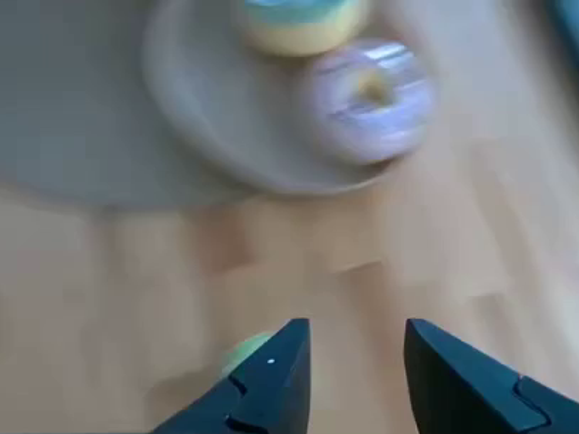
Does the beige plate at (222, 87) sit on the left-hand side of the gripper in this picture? Yep
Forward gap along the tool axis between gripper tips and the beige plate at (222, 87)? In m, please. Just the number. 0.228
